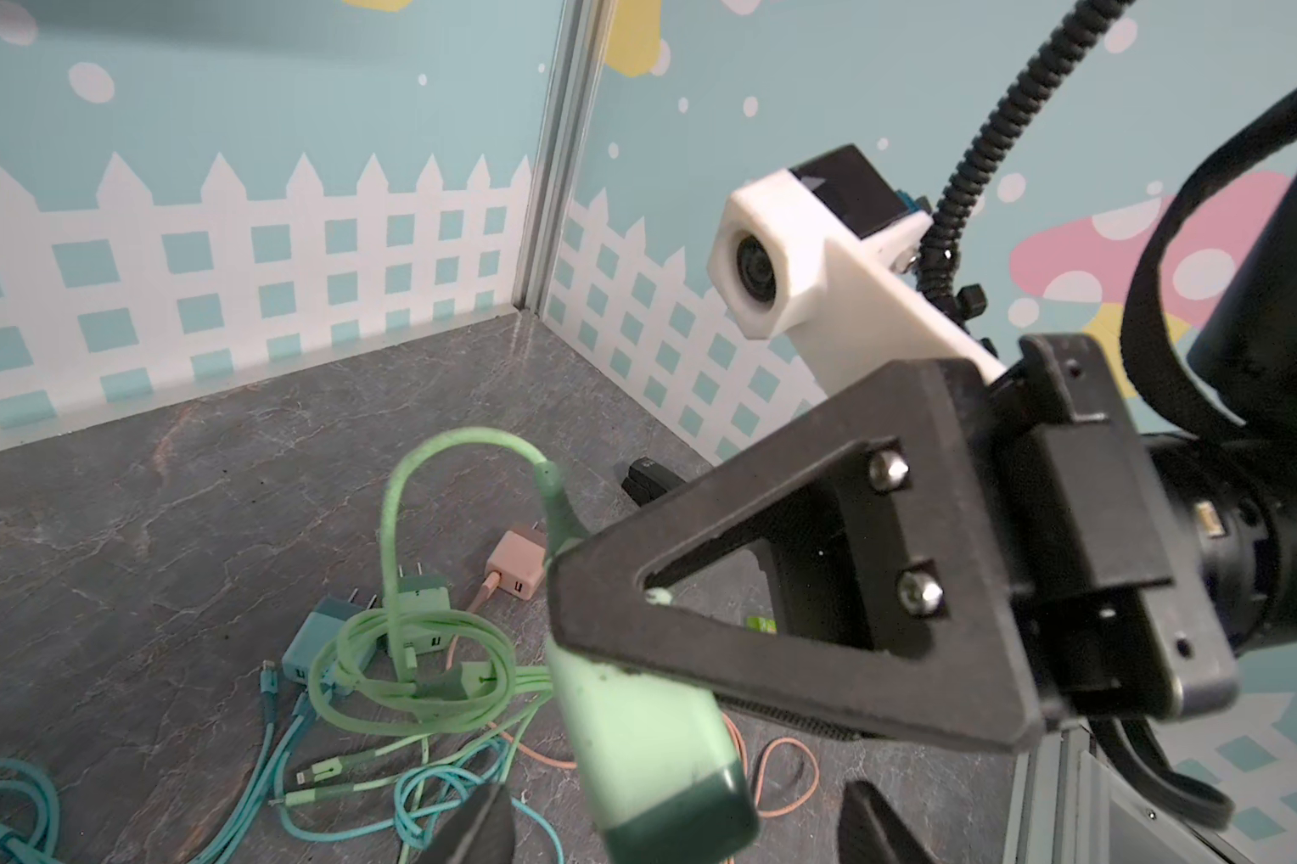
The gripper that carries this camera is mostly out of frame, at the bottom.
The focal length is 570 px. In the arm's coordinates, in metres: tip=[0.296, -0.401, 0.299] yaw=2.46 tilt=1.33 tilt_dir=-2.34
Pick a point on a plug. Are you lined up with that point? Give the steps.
Plug: pixel (517, 560)
Spot straight below the gripper: (669, 816)
Gap right in the picture: about -0.034 m
Gap up in the picture: about 0.257 m
Picture right, in the arm's axes = (cos(yaw), sin(yaw)) = (cos(2.46), sin(2.46)) = (-0.777, 0.630)
Picture up, in the arm's axes = (-sin(yaw), cos(yaw)) = (-0.630, -0.777)
Move = gap right * picture right + gap up * picture up = -0.034 * (-0.777, 0.630) + 0.257 * (-0.630, -0.777) = (-0.135, -0.221) m
Goal = tip + move = (0.296, -0.401) + (-0.135, -0.221) = (0.161, -0.622) m
Distance to move = sqrt((-0.135)^2 + (-0.221)^2) = 0.259 m
Lined up (within 0.02 m)? 0.259 >= 0.02, so no
